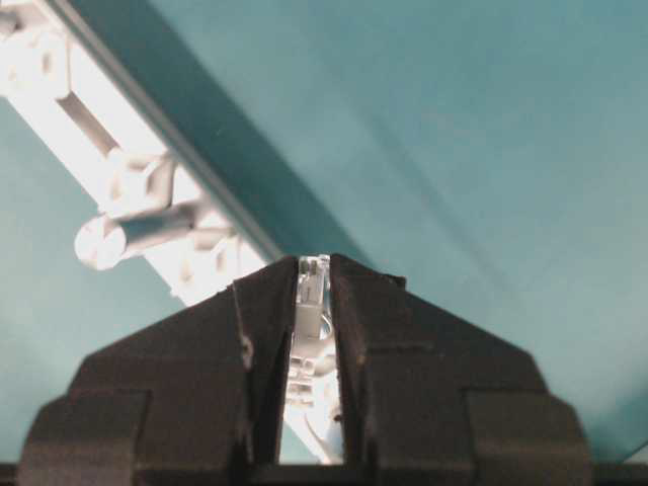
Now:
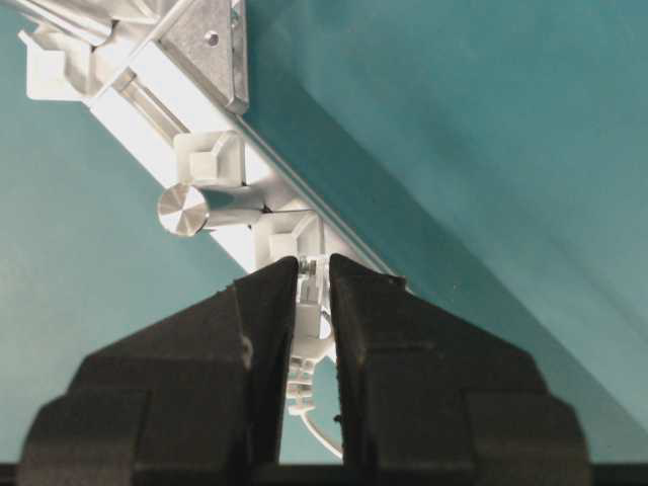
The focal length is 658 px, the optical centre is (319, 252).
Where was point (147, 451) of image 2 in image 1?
on the gripper
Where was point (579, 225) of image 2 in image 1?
[334, 79]
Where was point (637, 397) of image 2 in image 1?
[373, 242]
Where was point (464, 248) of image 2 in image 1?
[230, 94]
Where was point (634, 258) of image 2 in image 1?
[379, 114]
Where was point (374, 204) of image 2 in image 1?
[151, 46]
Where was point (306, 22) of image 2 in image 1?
out of view
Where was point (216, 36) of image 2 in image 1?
out of view
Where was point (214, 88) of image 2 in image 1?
out of view
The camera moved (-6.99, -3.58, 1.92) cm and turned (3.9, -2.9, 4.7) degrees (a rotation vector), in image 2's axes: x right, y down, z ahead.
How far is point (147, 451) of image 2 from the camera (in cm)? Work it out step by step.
In image 1: it moves with the camera, so can't triangulate
Depth by eye ≈ 6.8 cm
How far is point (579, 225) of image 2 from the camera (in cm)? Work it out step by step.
In image 1: (334, 79)
Lens distortion: small
With the camera's turn undone = (334, 79) rotated by (-3.9, 2.9, -4.7) degrees = (355, 124)
Parallax in x = 355 − 579 = -224 px
Pixels from centre = 355 − 319 = 36 px
Depth = (focal length × move right − pixels from centre × move ahead) / parallax = (658 × (-6.99) − 36 × 1.92) / (-224) = (-4599.42 − 69.12) / (-224) = -4668.54 / (-224) = 20.8 cm
